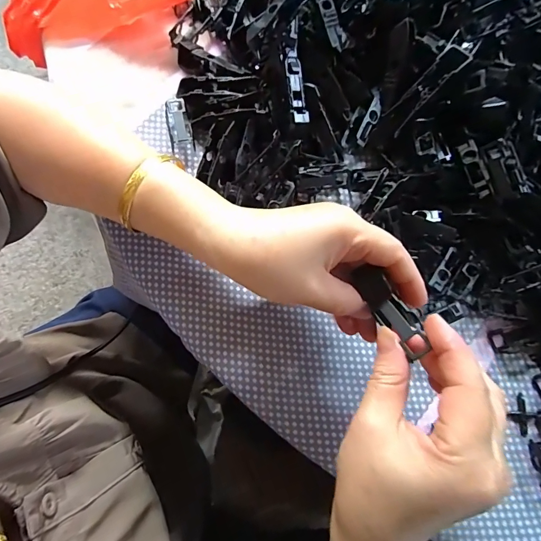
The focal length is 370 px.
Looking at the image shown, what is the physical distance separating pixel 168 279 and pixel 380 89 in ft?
0.724

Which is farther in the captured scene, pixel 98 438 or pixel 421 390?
pixel 98 438

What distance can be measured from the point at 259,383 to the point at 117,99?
0.836 ft

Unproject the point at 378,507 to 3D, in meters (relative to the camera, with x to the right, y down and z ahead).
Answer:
(0.049, 0.109, 0.175)

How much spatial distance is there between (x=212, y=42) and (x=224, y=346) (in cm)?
26.2

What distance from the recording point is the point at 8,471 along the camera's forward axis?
206 mm

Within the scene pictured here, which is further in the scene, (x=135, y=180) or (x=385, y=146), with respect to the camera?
(x=385, y=146)

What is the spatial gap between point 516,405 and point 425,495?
0.155m

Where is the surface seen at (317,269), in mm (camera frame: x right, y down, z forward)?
(25, -1, 201)

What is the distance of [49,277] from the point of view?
1.026 m

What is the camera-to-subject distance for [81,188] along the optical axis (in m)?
0.225

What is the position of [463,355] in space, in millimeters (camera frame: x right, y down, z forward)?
(91, 40, 181)

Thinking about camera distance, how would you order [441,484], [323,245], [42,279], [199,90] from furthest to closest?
[42,279] > [199,90] > [323,245] > [441,484]

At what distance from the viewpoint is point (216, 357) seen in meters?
0.258

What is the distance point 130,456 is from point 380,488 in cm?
19.6

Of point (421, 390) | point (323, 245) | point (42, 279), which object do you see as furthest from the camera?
point (42, 279)

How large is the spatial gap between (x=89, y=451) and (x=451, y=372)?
245 mm

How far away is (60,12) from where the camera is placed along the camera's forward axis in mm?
293

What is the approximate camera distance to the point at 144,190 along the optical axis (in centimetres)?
21.3

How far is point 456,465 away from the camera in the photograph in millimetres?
163

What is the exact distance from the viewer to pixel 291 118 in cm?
27.1

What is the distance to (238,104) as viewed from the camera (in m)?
0.269

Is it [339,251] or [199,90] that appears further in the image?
[199,90]
